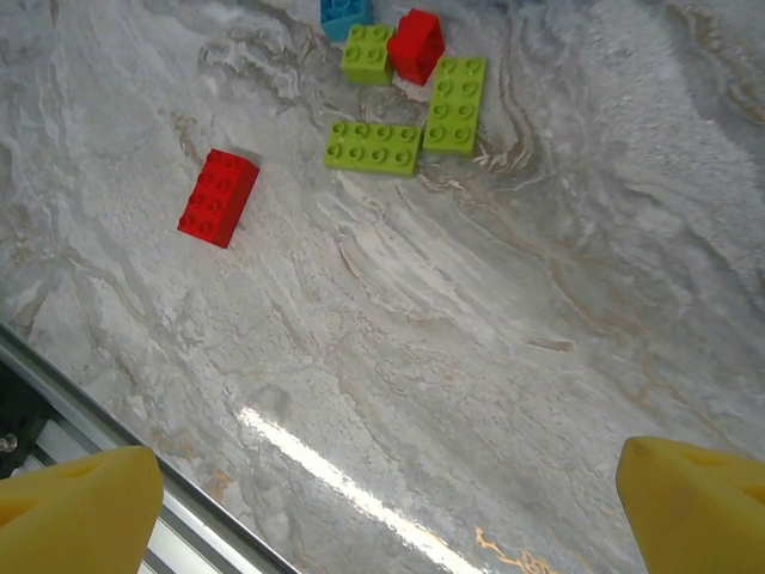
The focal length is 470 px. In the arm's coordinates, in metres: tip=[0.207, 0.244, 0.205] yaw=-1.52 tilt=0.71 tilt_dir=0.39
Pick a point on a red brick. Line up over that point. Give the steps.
Red brick: at (219, 197)
Spot straight below the gripper: (477, 416)
Gap right in the picture ≈ -0.164 m
Gap up in the picture ≈ 0.147 m
Picture right, in the arm's axes = (cos(yaw), sin(yaw)) = (cos(-1.52), sin(-1.52)) = (0.051, -0.999)
Picture up, in the arm's axes = (-sin(yaw), cos(yaw)) = (0.999, 0.051)
Move = gap right · picture right + gap up · picture up = -0.164 · (0.051, -0.999) + 0.147 · (0.999, 0.051) = (0.138, 0.171) m
Target = tip + move = (0.207, 0.244) + (0.138, 0.171) = (0.345, 0.415) m
Length of the move = √(0.138² + 0.171²) = 0.220 m
Lined up to begin with (within 0.02 m)? 0.220 ≥ 0.02, so no
